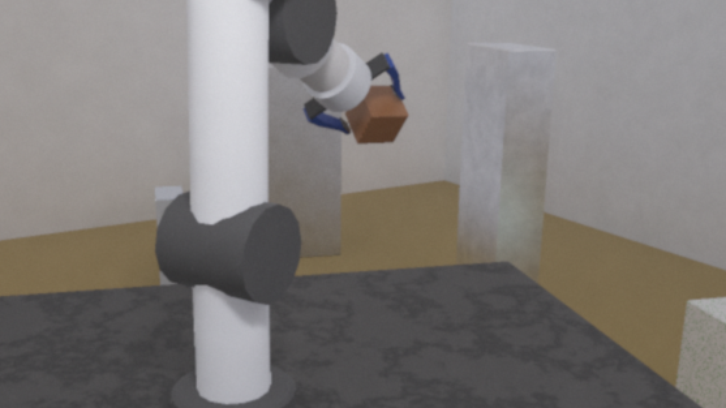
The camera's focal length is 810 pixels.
1. which of the spot at pixel x=647, y=333 and the block at x=377, y=116 does the camera see from farther away
spot at pixel x=647, y=333
2. which of the spot at pixel x=529, y=86 and the spot at pixel x=214, y=140 does the camera see from farther away
spot at pixel x=529, y=86
3. which of the spot at pixel x=544, y=52 and the spot at pixel x=322, y=90 does the camera see from farther away
spot at pixel x=544, y=52
4. which of the spot at pixel x=263, y=335 and the spot at pixel x=537, y=91 does the camera see from farther away
spot at pixel x=537, y=91
